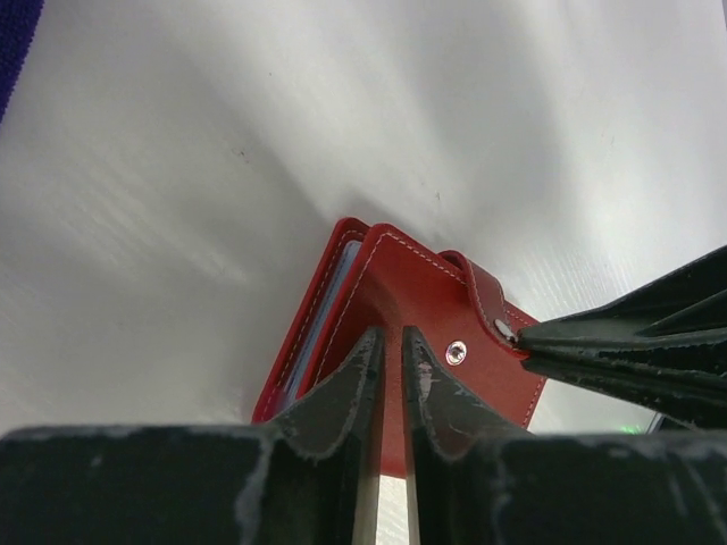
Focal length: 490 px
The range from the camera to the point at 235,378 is 5.7 inches.
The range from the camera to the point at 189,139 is 5.1 inches.
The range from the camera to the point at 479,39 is 7.2 inches.
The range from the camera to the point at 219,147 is 5.3 inches.
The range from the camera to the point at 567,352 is 5.3 inches.
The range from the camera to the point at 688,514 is 1.1 inches.
